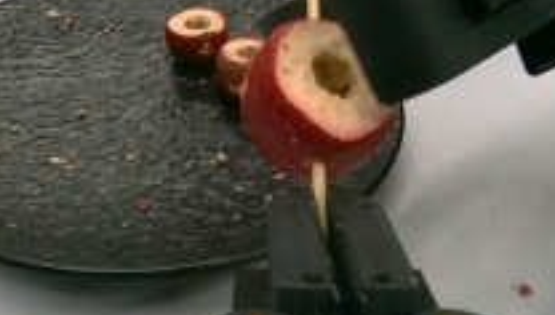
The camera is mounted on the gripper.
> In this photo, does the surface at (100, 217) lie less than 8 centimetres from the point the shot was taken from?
No
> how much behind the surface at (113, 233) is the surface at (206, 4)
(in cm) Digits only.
12
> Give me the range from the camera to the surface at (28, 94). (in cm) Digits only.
25
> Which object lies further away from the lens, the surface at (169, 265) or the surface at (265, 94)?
surface at (169, 265)
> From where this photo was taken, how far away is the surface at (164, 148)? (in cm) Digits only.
23
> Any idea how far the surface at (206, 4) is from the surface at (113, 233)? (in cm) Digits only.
16
